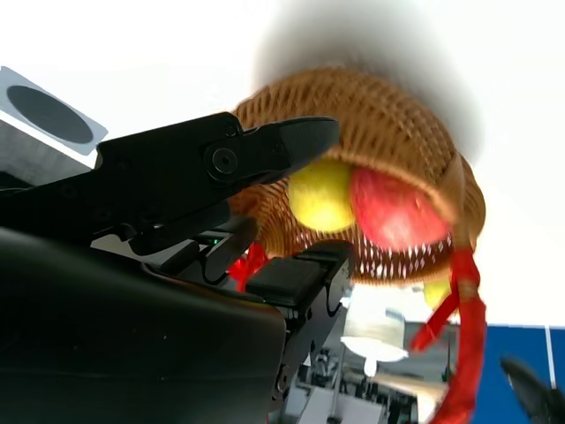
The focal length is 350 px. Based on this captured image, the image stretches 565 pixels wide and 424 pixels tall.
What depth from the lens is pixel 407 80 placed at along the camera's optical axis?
0.241m

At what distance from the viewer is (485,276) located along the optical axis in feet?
1.735

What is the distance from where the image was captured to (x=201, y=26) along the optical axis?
23.5 centimetres

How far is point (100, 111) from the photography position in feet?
1.119

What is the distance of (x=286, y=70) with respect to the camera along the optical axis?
10.00 inches

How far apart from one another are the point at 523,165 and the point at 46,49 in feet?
1.344

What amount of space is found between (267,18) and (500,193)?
26.9cm

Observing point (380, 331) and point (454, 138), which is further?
point (380, 331)

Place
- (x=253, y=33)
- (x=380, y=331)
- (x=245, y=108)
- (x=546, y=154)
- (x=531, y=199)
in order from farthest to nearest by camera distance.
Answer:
(x=380, y=331) > (x=531, y=199) > (x=546, y=154) > (x=253, y=33) > (x=245, y=108)

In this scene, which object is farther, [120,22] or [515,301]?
[515,301]

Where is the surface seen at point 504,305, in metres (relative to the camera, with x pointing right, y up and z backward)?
(0.407, -0.168, -0.639)

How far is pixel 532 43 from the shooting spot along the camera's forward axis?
0.201m

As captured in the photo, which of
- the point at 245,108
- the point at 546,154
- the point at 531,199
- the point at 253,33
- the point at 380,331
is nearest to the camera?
the point at 245,108

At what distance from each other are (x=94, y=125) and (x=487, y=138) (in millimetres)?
373

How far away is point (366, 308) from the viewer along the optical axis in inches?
21.89

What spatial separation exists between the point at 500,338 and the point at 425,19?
3.883 ft

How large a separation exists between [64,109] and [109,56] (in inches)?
4.37

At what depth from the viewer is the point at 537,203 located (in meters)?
0.339

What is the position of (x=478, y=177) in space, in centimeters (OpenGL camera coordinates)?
(18.0, 3.5, -32.0)

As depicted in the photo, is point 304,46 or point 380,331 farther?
point 380,331

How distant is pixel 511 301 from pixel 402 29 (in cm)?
58.6

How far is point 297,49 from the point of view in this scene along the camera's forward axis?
236mm

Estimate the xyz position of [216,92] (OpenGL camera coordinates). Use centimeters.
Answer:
(-5.7, 10.1, -28.8)
